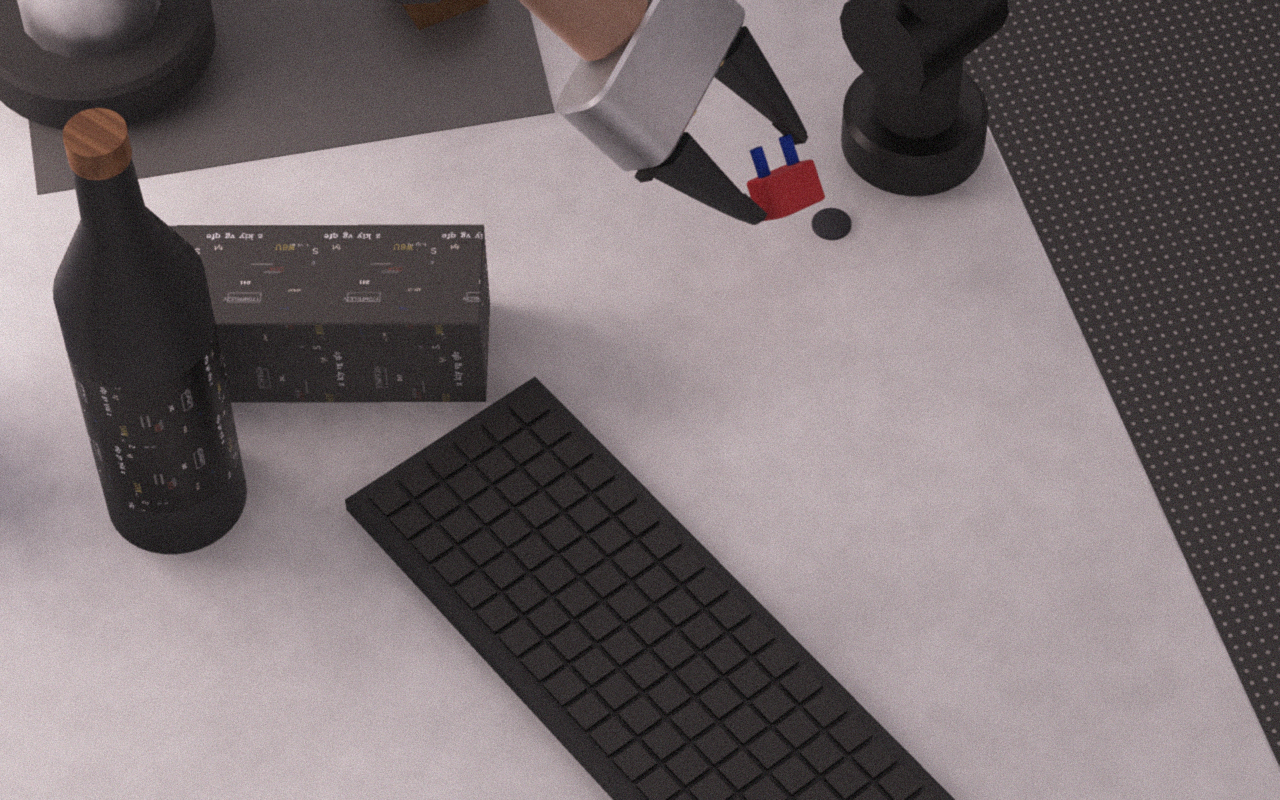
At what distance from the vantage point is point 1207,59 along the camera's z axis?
122.06 inches

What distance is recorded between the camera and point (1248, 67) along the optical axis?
10.149 feet

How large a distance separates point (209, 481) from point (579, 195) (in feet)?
1.016

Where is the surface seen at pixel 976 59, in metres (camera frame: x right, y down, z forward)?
(0.328, -0.332, 3.103)

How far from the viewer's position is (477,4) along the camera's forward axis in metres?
1.940

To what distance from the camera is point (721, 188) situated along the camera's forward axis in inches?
67.48

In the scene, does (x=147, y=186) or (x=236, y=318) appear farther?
(x=147, y=186)

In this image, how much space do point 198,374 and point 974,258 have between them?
473 mm

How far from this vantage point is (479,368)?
174.2 cm

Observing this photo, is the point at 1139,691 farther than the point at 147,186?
No

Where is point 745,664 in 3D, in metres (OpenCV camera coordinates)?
(0.055, 0.137, 1.646)

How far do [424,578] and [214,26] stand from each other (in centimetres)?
42.3

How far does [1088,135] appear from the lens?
3.044 metres

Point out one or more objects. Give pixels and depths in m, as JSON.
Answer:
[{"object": "box", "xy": [349, 311], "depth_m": 1.715}, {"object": "coin", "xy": [831, 224], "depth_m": 1.837}]

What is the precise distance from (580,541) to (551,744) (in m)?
0.116

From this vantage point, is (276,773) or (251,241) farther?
(251,241)

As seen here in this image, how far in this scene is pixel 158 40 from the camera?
1.882m

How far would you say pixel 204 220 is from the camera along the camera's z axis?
1.847 meters
